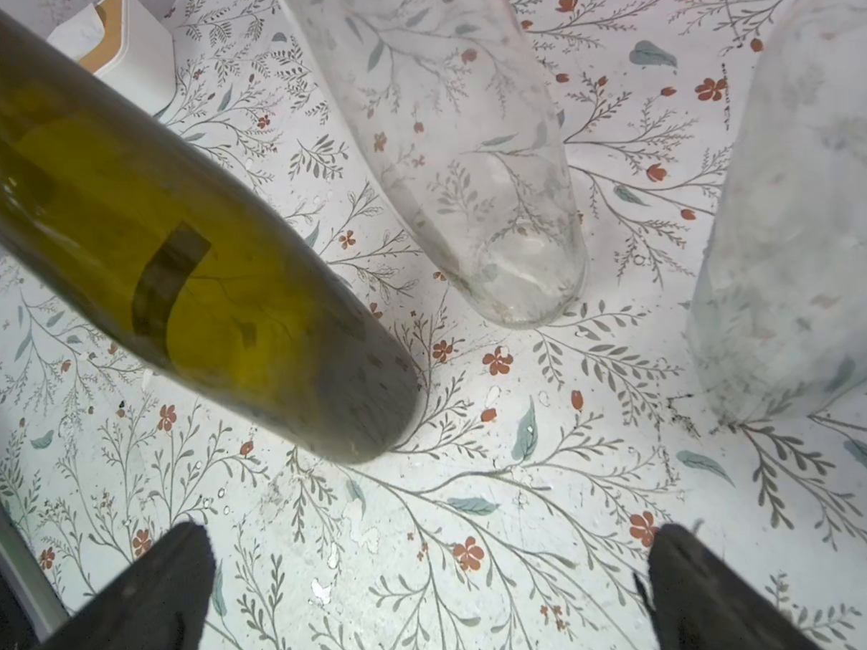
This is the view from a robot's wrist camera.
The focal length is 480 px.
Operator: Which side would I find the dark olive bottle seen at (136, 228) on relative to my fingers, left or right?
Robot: Left, as far as I can tell.
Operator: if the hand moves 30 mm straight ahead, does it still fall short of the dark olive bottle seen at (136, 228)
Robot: yes
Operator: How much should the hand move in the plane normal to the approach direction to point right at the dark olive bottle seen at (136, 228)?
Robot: You'd move 83 mm to the left and 40 mm up.
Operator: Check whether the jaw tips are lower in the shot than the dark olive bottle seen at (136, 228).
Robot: Yes.
